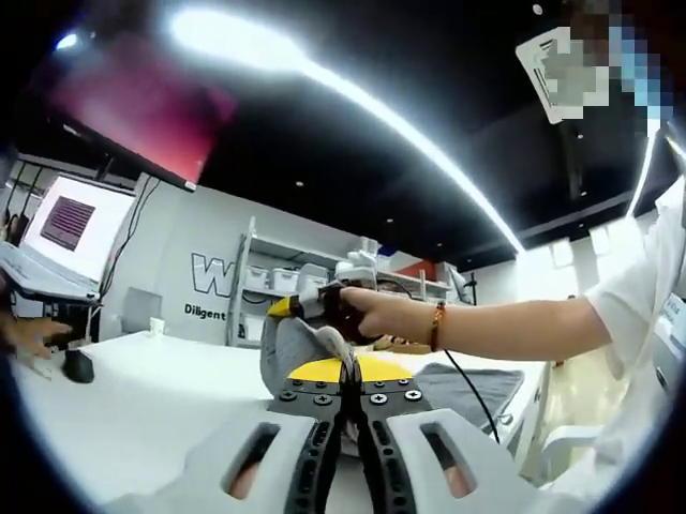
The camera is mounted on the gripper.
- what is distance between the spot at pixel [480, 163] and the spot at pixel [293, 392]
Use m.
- 3.22m
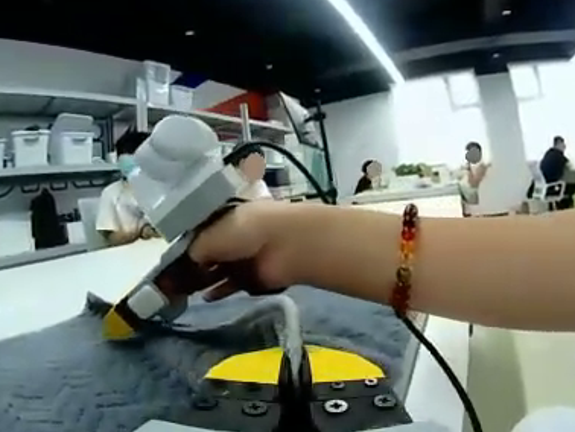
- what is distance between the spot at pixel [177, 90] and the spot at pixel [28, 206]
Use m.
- 1.82m
